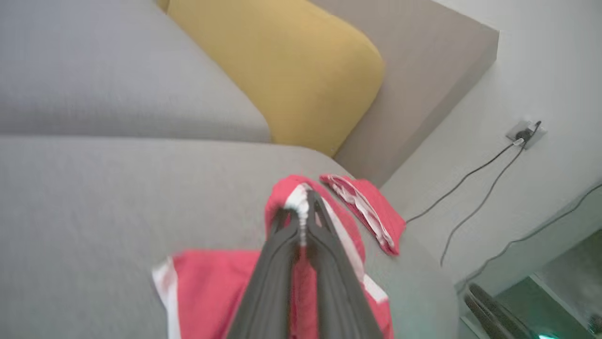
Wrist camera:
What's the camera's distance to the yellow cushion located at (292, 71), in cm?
68.5 centimeters
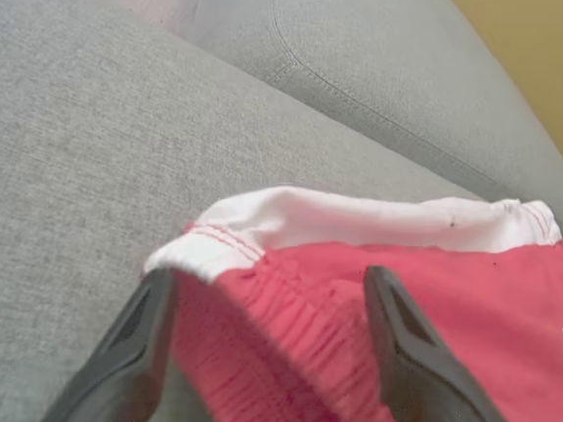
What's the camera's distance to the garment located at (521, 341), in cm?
14.8 centimeters
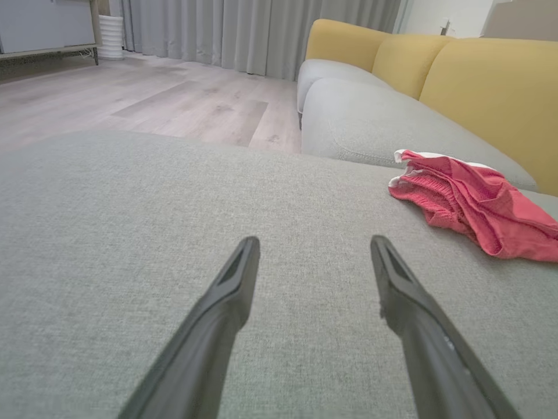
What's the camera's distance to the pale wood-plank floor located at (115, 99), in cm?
179.9 centimeters
